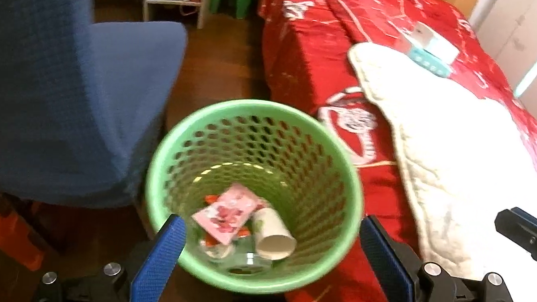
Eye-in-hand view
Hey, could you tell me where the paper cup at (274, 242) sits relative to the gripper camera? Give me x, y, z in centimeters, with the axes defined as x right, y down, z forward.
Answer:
(0.3, 16.1, 41.5)
